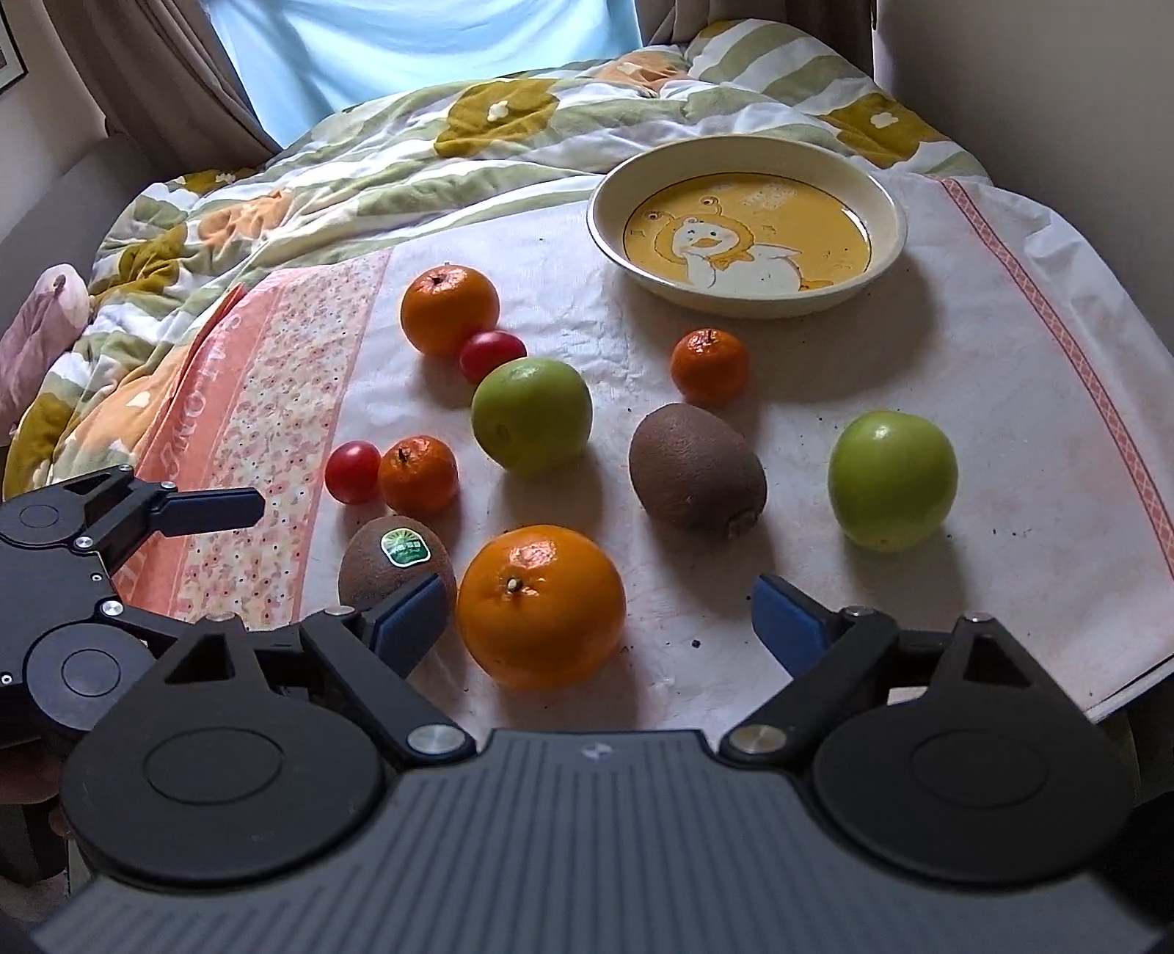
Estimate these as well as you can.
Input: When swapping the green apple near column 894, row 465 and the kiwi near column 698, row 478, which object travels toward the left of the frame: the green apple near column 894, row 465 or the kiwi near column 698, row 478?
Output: The green apple.
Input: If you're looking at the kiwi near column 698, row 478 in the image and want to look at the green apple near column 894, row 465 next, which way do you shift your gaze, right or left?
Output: Right.
